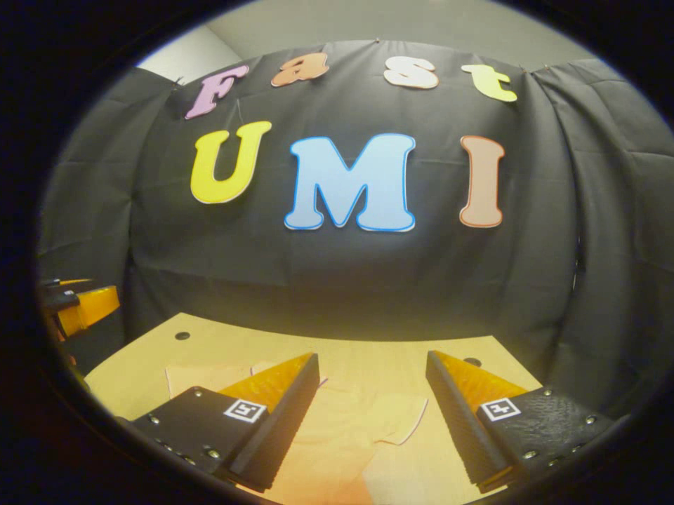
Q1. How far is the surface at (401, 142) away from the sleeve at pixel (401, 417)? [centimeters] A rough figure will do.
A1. 75

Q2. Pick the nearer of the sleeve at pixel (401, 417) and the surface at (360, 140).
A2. sleeve at pixel (401, 417)

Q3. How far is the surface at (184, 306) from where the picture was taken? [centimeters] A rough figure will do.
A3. 67

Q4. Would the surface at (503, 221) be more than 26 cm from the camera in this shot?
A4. Yes

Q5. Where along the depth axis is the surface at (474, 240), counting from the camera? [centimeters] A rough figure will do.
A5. 54

